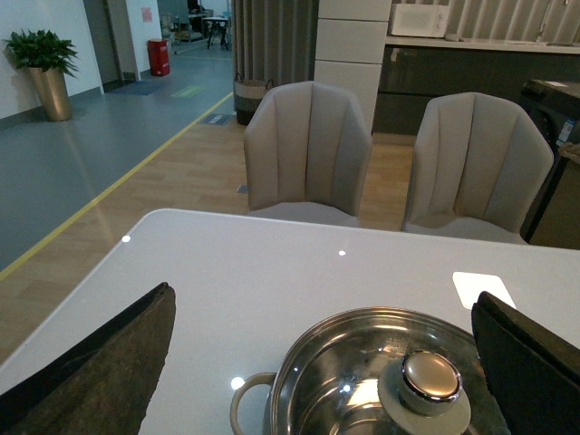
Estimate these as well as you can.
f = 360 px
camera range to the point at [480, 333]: 0.3 feet
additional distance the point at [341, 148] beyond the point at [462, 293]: 2.4 feet
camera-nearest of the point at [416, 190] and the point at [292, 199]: the point at [416, 190]
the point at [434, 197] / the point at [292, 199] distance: 1.8 feet
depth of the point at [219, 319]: 1.9 feet
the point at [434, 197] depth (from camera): 4.5 feet
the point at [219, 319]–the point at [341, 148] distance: 3.1 feet
